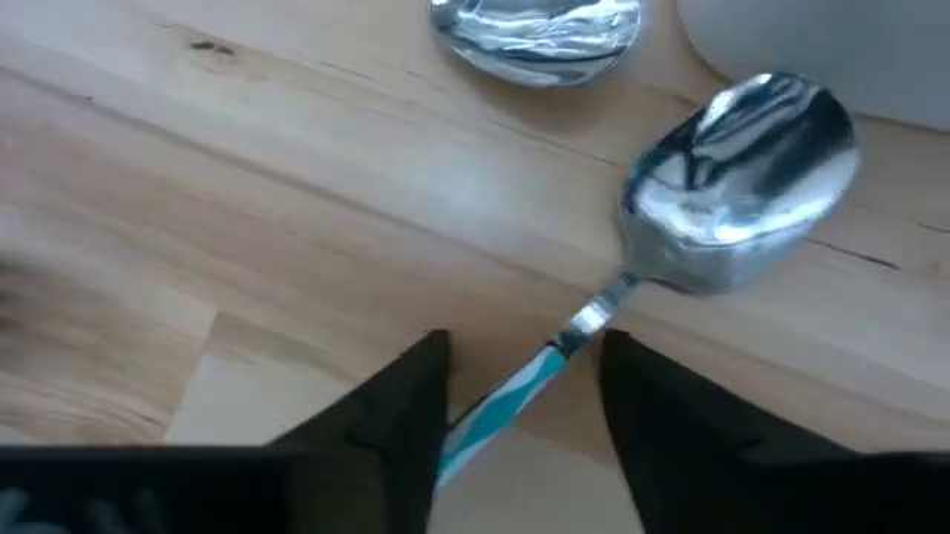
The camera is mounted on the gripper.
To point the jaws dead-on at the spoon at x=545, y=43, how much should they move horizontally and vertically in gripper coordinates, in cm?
0.2 to the right and 6.4 up
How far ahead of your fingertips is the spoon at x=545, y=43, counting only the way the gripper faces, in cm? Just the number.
1.5
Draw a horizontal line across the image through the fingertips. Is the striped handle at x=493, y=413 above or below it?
Below
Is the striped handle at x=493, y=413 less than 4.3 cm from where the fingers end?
Yes
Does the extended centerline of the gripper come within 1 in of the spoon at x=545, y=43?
No
